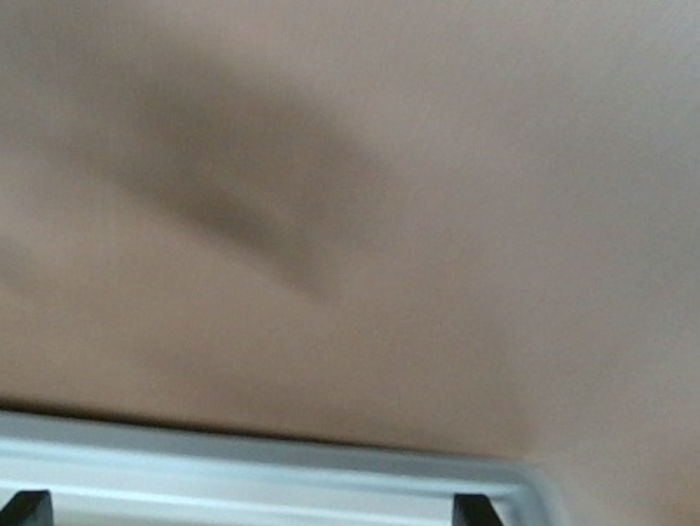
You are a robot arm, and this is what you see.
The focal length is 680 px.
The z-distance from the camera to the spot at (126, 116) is 17 centimeters.
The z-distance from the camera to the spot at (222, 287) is 21 centimeters.
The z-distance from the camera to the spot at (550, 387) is 25 centimeters.
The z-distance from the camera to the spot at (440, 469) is 27 centimeters.
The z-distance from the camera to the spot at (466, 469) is 27 centimeters.
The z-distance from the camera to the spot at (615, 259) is 21 centimeters.
